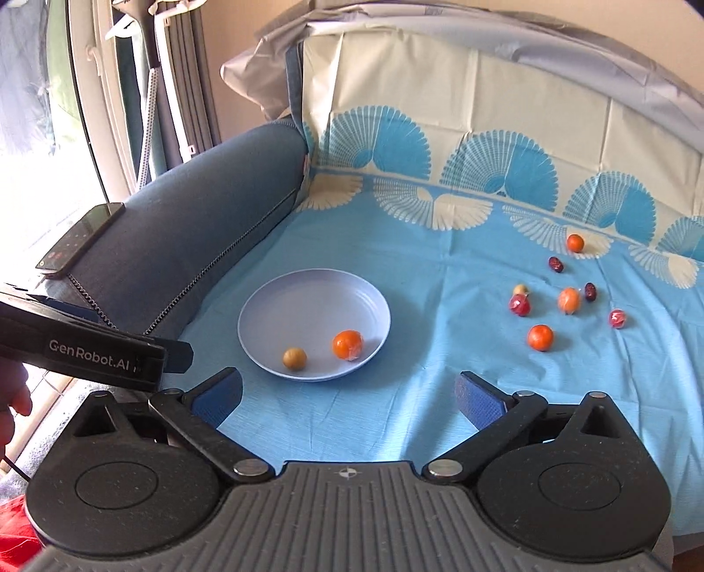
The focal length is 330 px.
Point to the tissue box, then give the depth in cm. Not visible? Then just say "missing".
missing
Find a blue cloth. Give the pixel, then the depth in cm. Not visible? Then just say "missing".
(396, 395), 35.9 cm
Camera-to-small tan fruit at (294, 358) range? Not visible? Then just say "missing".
About 37.4 cm
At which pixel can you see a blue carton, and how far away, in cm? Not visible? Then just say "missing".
missing
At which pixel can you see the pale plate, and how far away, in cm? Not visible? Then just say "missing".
(308, 295), 47.9 cm
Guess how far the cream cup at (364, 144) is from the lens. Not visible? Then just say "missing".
missing
